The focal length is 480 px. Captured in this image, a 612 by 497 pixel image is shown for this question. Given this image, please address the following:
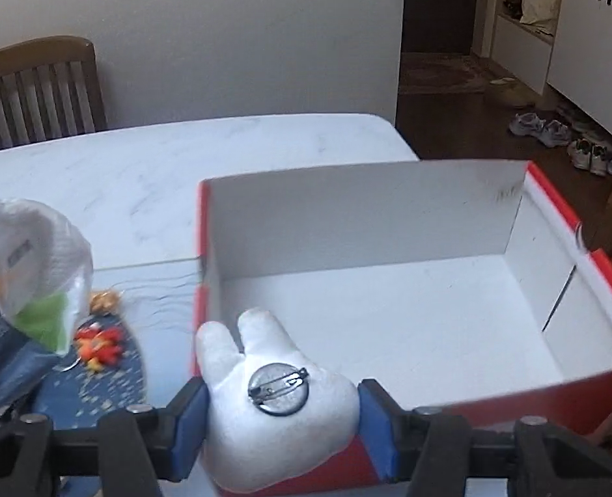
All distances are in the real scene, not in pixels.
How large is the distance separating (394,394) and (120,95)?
122.2cm

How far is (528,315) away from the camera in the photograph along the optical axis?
0.395 m

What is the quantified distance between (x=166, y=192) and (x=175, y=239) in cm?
8.9

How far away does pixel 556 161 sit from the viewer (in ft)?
6.700

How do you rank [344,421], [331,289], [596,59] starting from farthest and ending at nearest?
[596,59] → [331,289] → [344,421]

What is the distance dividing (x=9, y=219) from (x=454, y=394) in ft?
1.022

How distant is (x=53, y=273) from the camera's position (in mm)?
181

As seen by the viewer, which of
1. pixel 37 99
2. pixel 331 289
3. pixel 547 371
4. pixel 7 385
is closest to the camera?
pixel 7 385

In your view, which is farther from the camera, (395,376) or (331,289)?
(331,289)

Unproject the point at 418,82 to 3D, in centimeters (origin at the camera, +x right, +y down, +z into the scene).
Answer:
(64.7, -95.3, 261.1)

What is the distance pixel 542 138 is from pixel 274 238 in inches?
84.74

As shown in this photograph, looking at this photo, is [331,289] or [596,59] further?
[596,59]

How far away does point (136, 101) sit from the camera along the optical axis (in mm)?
1284

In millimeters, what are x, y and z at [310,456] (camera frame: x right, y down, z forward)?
(1, 58, 126)

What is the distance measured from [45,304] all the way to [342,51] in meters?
1.300

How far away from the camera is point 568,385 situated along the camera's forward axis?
222 mm

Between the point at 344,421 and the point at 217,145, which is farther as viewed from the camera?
the point at 217,145

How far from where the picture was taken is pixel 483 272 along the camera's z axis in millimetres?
435

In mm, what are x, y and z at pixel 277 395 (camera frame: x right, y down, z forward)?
(-8, 40, 127)

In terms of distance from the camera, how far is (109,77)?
1222 millimetres

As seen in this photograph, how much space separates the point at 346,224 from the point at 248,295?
104 millimetres

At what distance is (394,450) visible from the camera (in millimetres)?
96

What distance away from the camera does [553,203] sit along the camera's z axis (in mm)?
351
